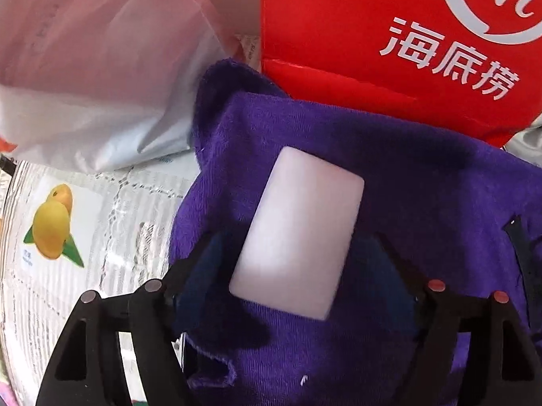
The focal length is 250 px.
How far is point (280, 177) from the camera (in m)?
0.120
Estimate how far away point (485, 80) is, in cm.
10.9
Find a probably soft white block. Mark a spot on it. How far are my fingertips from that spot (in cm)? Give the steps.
Where the fingertips would meet: pixel (294, 236), depth ≈ 13.1 cm
Probably soft white block: pixel (298, 234), depth ≈ 11.3 cm
Ahead = object depth - fingertip depth = 11.3 - 13.1 = -1.8 cm
Right of the fingertips ≈ 0.2 cm
Down from the fingertips ≈ -0.5 cm
Straight-line distance = √(ahead² + right² + down²) = √((-1.8)² + 0.2² + (-0.5)²) = 1.9 cm
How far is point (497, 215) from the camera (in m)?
0.166
